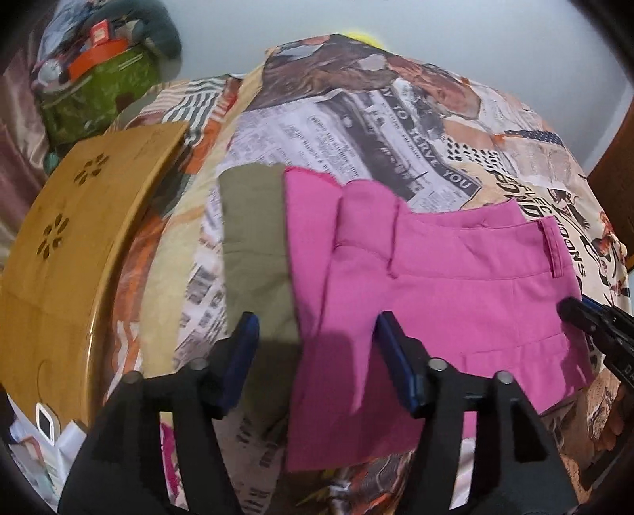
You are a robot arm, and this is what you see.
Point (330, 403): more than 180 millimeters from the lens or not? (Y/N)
N
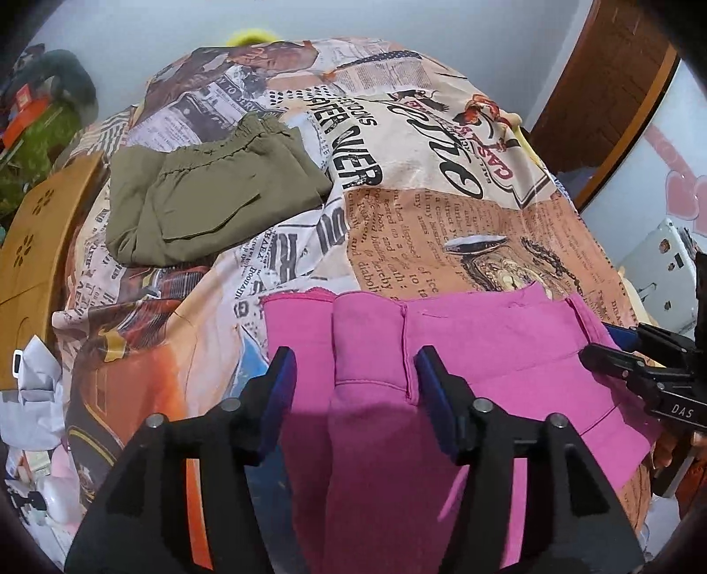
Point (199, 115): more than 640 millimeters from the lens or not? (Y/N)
N
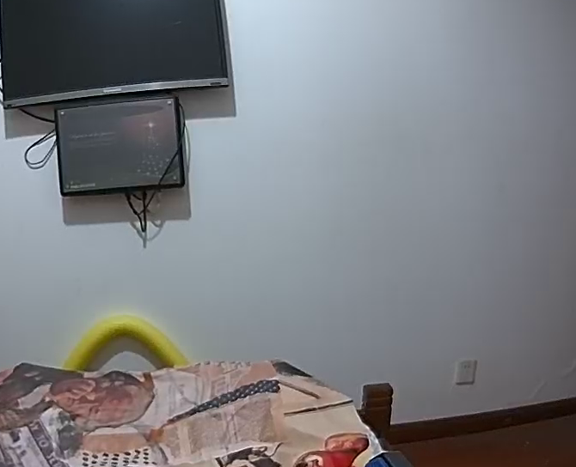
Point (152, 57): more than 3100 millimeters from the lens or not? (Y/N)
N
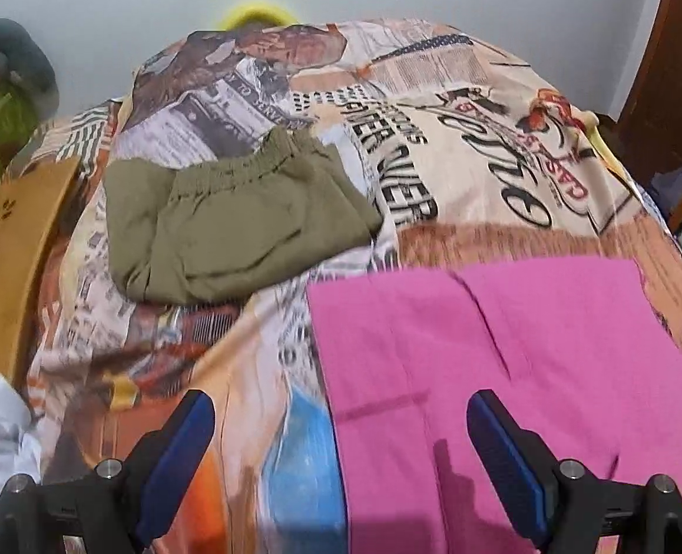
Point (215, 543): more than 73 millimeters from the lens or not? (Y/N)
Y
